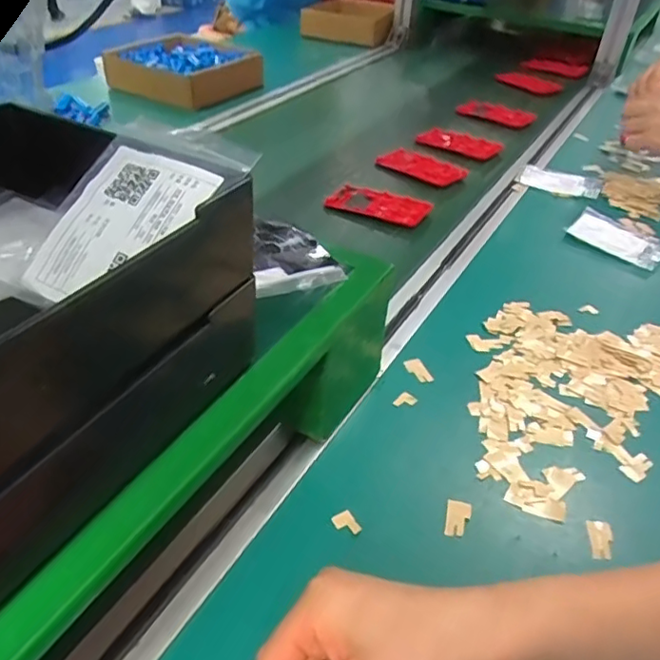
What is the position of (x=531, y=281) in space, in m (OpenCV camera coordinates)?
(0.247, -0.060, 0.725)

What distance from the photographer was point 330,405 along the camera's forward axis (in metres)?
0.406

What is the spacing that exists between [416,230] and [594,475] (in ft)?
1.200

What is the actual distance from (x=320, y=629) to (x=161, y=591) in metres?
0.167

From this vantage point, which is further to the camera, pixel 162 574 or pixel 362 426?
pixel 362 426

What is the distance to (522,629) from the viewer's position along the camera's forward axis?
0.264 m

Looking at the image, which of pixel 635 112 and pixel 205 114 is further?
pixel 205 114

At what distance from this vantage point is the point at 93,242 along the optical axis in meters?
0.254

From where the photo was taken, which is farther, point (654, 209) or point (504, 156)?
point (504, 156)

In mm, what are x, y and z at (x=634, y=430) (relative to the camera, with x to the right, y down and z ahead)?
(233, 77, 450)

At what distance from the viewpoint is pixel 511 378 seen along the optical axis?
0.490 meters

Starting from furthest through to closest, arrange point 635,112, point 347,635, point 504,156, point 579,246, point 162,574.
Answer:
point 504,156 > point 635,112 > point 579,246 > point 162,574 > point 347,635

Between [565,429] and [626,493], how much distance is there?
0.195ft

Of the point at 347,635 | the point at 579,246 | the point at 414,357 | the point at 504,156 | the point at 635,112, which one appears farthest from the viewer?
the point at 504,156

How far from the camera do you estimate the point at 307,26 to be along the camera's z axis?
4.516 feet

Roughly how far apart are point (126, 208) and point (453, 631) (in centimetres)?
23.8

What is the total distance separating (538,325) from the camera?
1.755 ft

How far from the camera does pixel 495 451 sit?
42.9cm

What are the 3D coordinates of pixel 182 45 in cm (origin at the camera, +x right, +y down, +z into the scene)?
(-25.9, -49.9, 103.3)

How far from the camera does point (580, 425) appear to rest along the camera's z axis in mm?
449

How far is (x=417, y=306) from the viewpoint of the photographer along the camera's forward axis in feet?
1.805

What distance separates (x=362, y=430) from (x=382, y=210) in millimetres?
329

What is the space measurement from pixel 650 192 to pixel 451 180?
0.256m
